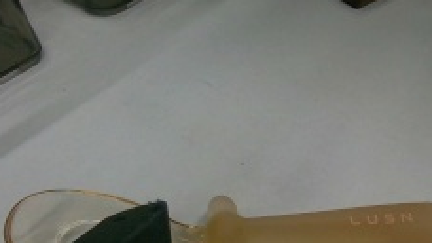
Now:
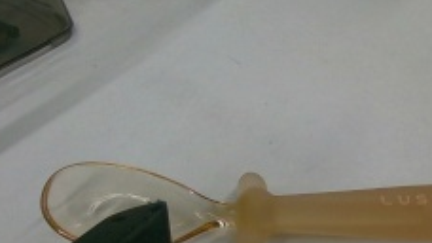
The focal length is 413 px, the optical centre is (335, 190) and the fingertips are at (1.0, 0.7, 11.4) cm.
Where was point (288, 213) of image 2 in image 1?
[259, 235]
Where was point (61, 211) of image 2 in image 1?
[25, 240]
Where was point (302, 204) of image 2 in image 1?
[272, 226]
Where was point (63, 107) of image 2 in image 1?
[30, 132]
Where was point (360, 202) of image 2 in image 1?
[330, 222]
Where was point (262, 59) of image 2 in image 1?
[234, 81]
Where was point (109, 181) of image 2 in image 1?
[77, 208]
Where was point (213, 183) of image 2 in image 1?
[183, 207]
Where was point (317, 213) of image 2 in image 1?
[287, 235]
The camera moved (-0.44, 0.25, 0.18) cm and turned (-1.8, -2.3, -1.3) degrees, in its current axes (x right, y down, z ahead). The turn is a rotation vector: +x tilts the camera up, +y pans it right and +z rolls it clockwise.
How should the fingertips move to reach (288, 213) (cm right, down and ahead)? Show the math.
Same point in image 1: (259, 235)
Lens distortion: small
With the camera's turn undone = (259, 235) rotated by (1.8, 2.3, 1.3) degrees = (275, 220)
Shift in x = 275 - 288 = -13 px
Pixels from centre = 275 - 335 = -60 px
Depth = (focal length * move right - pixels from centre * move ahead) / shift = (413 * (-0.44) - (-60) * 0.18) / (-13) = (-181.72 - (-10.8)) / (-13) = -170.92 / (-13) = 13.1 cm
Right of the camera = (x - centre x) * depth / focal length = (288 - 335) * 13.1 / 413 = -1.5 cm
Down from the camera = (y - centre y) * depth / focal length = (213 - 190) * 13.1 / 413 = 0.7 cm
From the fingertips = (right, down, depth) - fingertips = (-1.5, 0.7, 13.1) - (1.0, 0.7, 11.4) = (-2.5, 0.0, 1.7) cm
Would closing now pinch that exact spot? no
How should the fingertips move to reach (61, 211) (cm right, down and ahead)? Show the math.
Same point in image 1: (25, 240)
Lens distortion: small
With the camera's turn undone = (25, 240) rotated by (1.8, 2.3, 1.3) degrees = (50, 219)
Shift in x = 50 - 61 = -11 px
Pixels from centre = 50 - 335 = -285 px
Depth = (focal length * move right - pixels from centre * move ahead) / shift = (413 * (-0.44) - (-285) * 0.18) / (-11) = (-181.72 - (-51.3)) / (-11) = -130.42 / (-11) = 11.9 cm
Right of the camera = (x - centre x) * depth / focal length = (61 - 335) * 11.9 / 413 = -7.9 cm
Down from the camera = (y - centre y) * depth / focal length = (211 - 190) * 11.9 / 413 = 0.6 cm
From the fingertips = (right, down, depth) - fingertips = (-7.9, 0.6, 11.9) - (1.0, 0.7, 11.4) = (-8.9, -0.1, 0.5) cm
Would closing now pinch that exact spot? no
